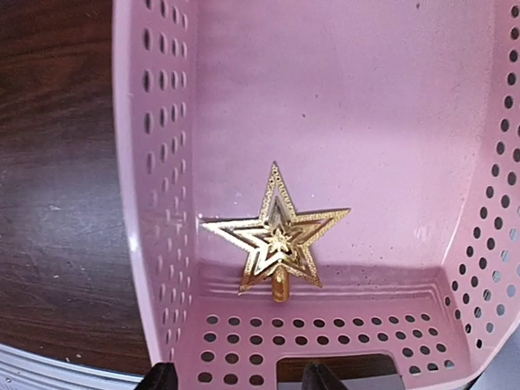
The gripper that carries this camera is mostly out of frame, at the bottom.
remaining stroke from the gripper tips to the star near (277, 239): 4 inches
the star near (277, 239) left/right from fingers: Right by 1 inch
